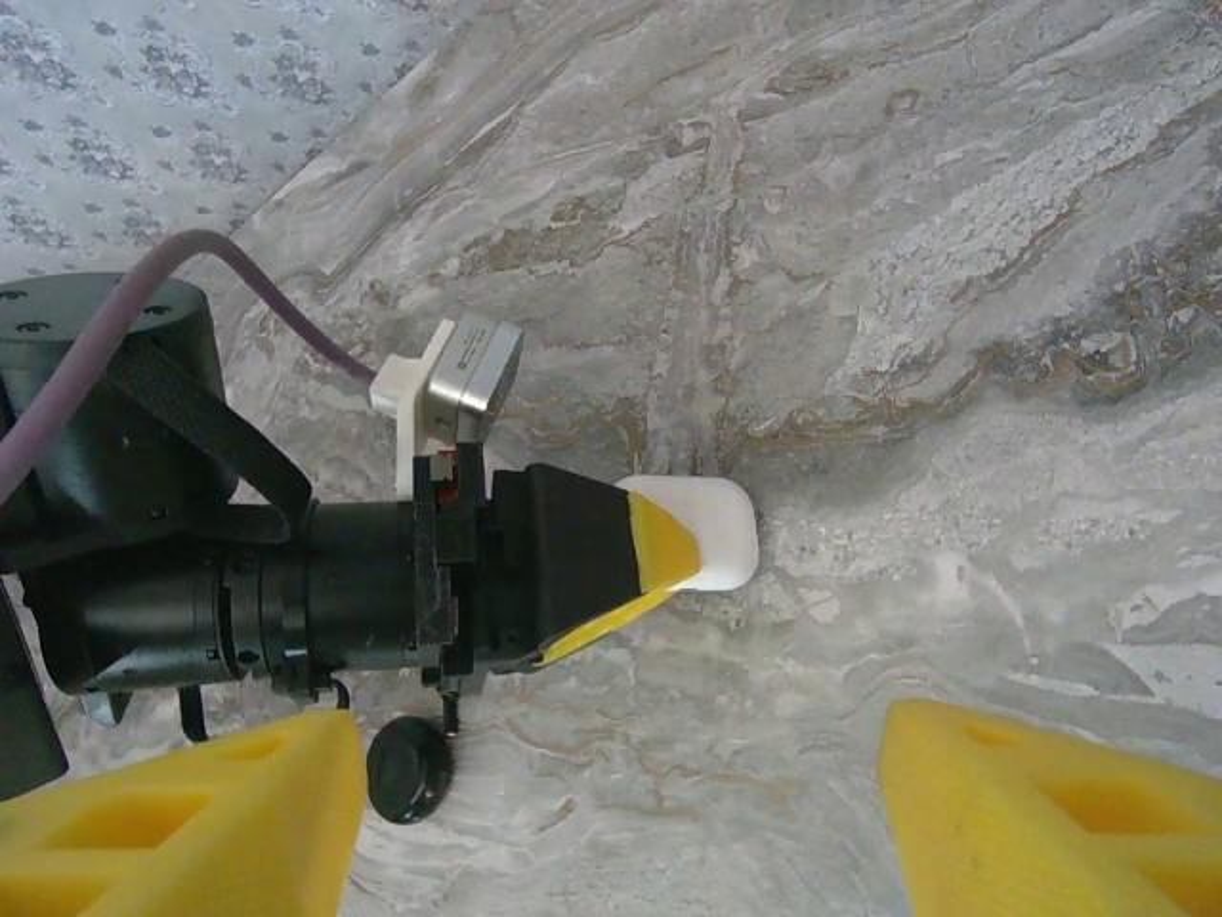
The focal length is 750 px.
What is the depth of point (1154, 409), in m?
0.23
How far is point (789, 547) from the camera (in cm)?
29.0
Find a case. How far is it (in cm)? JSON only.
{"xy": [711, 532], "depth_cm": 28.3}
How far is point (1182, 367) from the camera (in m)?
0.23
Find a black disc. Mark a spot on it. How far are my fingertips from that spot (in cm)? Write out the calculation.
Where the fingertips would meet: at (622, 741), depth ~ 9.4 cm
Black disc: at (409, 770), depth ~ 35.2 cm
Forward = object depth - fingertip depth = 35.2 - 9.4 = 25.8 cm
Right of the fingertips ~ -9.8 cm
Down from the fingertips ~ 11.3 cm
Distance = sqrt(forward**2 + right**2 + down**2) = sqrt(25.8**2 + (-9.8)**2 + 11.3**2) = 29.8 cm
